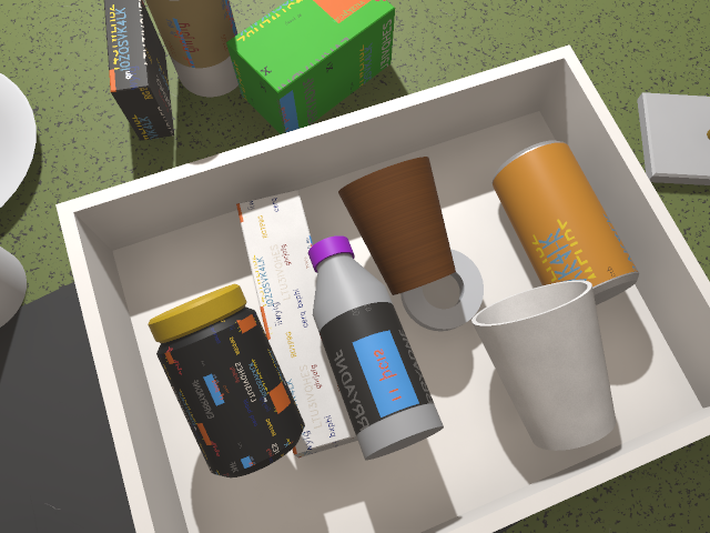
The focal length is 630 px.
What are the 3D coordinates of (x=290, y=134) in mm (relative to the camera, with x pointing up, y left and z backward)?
(96, 47, -459)

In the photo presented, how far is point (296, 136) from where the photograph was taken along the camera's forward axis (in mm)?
459

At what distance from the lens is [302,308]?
447 mm

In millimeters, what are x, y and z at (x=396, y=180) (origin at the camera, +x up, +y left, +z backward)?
(57, -28, -413)

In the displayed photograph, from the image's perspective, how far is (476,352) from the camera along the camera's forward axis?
476mm

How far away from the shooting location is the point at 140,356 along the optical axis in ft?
1.557

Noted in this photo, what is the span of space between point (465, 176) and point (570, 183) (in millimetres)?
101

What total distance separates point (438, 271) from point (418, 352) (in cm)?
8.3

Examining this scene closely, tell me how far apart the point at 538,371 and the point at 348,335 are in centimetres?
12.1

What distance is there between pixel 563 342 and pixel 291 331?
184mm

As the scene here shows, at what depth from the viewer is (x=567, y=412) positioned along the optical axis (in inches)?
15.31

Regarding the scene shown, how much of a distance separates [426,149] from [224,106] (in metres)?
0.182

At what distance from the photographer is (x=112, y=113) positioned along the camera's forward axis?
555 millimetres

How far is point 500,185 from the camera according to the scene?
0.480m

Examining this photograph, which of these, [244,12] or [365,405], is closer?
[365,405]

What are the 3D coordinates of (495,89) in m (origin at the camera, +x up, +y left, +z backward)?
(0.140, -0.111, -0.489)

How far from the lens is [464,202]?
51.9 centimetres

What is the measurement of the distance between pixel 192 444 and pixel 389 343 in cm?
17.2

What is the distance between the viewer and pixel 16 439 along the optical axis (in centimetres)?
46.0
